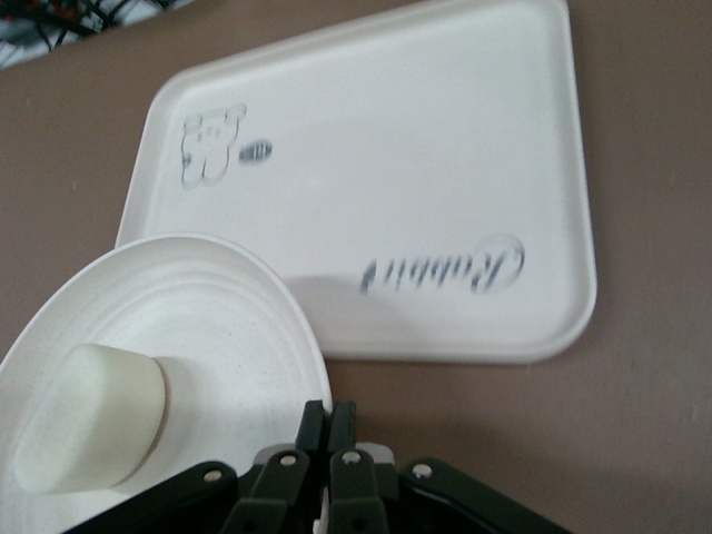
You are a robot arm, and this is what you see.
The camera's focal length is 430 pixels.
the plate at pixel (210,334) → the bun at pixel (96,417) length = 5.8 cm
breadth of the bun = 5.1 cm
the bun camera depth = 18.0 cm
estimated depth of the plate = 20.9 cm
